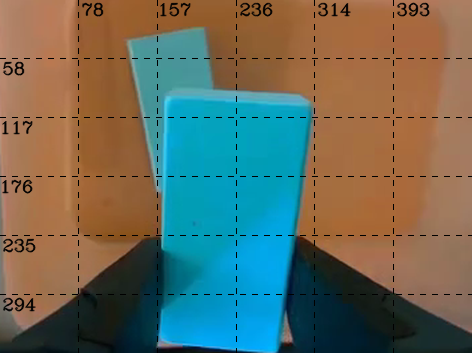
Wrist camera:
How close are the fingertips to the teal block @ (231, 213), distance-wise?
about 0.023 m
